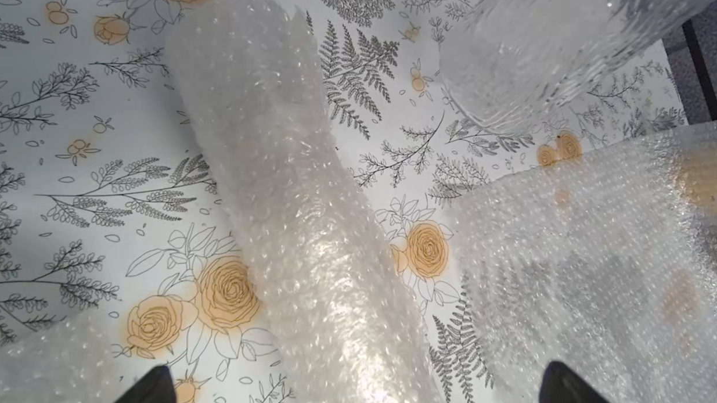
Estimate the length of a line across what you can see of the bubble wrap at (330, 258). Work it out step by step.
Real span ≈ 7.2 cm
Edges: (255, 289), (383, 237)
Apparent span = √((383 - 255)² + (289 - 237)²) = 138 px
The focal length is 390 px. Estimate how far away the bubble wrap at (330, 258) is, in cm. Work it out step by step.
Distance from the camera = focal length · real span / apparent span = 390 · 7.2 / 138 = 20.3 cm
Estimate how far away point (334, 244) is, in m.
0.20
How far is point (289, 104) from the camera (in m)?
0.20
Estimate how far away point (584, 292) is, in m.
0.37
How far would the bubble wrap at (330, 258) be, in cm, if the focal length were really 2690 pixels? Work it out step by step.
Distance from the camera = focal length · real span / apparent span = 2690 · 7.2 / 138 = 140.3 cm
